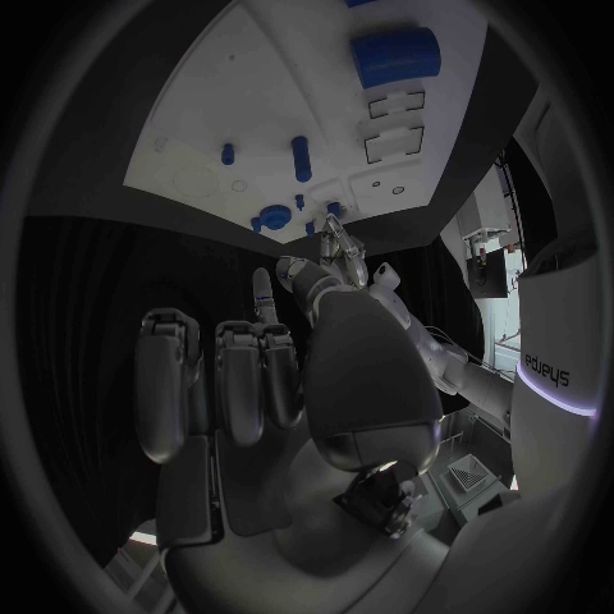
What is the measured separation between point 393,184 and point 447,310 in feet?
4.503

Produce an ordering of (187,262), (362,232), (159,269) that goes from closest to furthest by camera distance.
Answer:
(362,232), (159,269), (187,262)

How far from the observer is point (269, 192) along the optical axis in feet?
0.808

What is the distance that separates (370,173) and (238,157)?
0.599 feet

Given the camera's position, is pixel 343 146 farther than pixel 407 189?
No

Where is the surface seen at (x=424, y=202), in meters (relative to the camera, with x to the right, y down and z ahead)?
(0.261, -0.179, 0.291)

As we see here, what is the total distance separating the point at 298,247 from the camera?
0.547 metres

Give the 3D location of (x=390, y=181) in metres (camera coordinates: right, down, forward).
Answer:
(0.139, -0.159, 0.224)

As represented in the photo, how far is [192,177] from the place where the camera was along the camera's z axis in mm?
171

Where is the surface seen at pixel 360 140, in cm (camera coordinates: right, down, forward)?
(6.7, -15.7, 16.0)

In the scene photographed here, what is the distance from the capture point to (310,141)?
148 millimetres

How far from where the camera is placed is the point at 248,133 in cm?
12.6

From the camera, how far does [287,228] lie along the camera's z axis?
0.386 m

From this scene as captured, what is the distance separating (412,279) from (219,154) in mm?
1434

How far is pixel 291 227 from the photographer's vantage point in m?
0.384

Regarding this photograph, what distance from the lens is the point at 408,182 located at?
0.225 metres

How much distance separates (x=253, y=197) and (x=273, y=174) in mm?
58

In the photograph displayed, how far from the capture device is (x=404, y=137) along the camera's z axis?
0.429 feet

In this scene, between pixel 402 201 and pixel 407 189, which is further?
pixel 402 201

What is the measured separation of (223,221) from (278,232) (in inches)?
5.38

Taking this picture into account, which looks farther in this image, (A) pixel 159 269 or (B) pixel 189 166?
(A) pixel 159 269

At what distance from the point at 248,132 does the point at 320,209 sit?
20.9 centimetres

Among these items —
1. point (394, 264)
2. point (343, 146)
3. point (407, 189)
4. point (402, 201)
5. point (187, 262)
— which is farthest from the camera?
point (394, 264)
